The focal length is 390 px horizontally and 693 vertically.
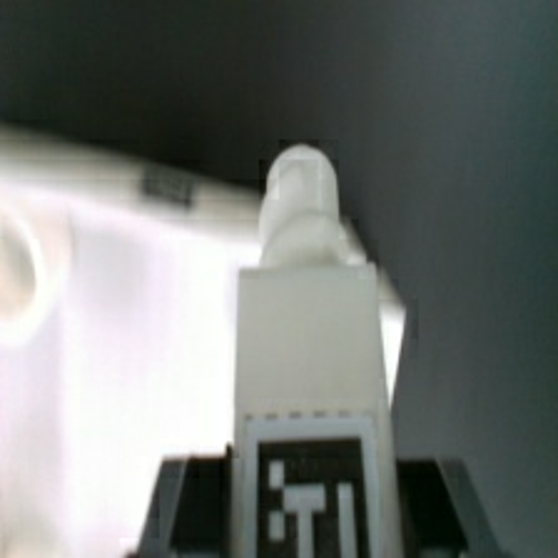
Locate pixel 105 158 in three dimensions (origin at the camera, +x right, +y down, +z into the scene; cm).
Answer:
(-8.3, -3.1, 18.6)

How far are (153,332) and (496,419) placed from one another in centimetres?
19.8

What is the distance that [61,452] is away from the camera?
219 millimetres

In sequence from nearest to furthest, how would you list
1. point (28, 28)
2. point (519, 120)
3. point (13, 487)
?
point (28, 28)
point (519, 120)
point (13, 487)

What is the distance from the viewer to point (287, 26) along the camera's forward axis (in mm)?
178

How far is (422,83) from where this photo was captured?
0.616 feet

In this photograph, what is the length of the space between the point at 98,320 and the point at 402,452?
0.570 ft

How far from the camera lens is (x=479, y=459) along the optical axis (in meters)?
0.238

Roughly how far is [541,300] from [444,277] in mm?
58

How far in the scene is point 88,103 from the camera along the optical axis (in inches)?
7.10

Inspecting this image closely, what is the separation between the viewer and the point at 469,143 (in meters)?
0.196

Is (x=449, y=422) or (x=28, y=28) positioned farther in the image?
(x=449, y=422)

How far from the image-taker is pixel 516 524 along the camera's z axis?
0.252 m

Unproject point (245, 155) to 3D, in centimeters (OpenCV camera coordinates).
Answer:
(-1.8, -3.2, 18.9)

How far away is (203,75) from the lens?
0.180 meters

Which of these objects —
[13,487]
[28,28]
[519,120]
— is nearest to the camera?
[28,28]

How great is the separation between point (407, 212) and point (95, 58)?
153 mm

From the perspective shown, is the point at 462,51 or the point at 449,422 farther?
the point at 449,422

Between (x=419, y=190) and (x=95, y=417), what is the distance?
18.5 centimetres

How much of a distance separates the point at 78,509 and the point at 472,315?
232 mm

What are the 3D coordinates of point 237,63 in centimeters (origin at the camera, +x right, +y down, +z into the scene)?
(-2.1, -5.4, 18.0)

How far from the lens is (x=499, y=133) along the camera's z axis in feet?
0.643

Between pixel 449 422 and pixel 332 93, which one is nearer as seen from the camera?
pixel 332 93
